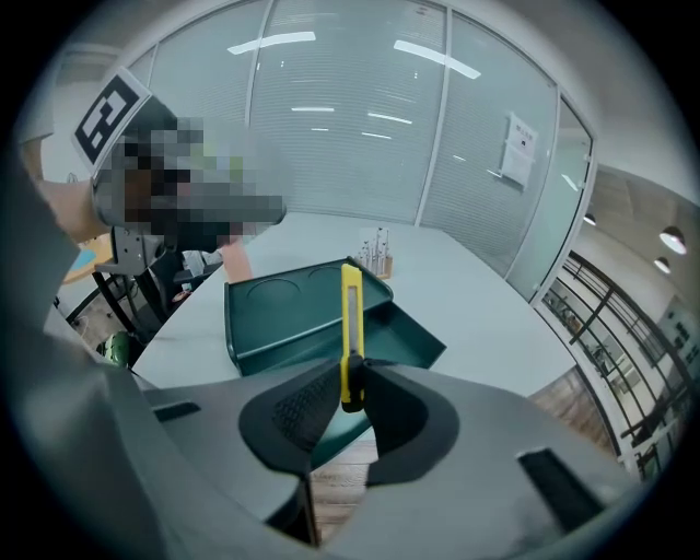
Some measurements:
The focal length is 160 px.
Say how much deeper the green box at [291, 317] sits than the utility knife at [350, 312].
10.3 cm

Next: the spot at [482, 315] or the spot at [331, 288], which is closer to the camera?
The spot at [331, 288]

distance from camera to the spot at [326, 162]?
83.1 cm

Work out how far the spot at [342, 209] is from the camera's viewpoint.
98.3 cm

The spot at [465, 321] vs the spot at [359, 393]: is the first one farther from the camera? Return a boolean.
True

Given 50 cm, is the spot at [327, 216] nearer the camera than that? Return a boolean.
False

